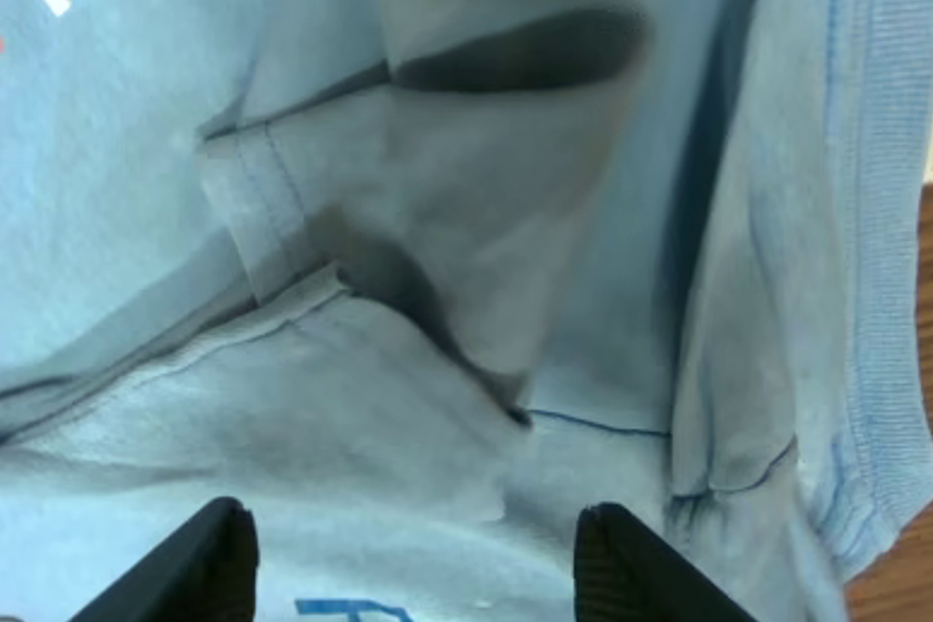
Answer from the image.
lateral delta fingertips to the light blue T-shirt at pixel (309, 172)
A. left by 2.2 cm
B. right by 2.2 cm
A
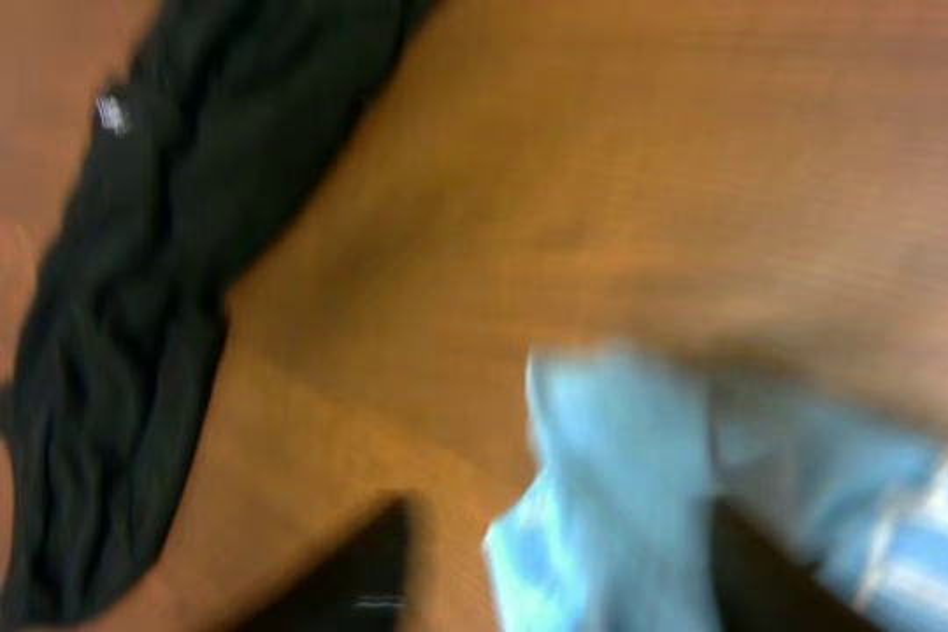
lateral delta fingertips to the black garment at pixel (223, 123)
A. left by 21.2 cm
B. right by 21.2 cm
A
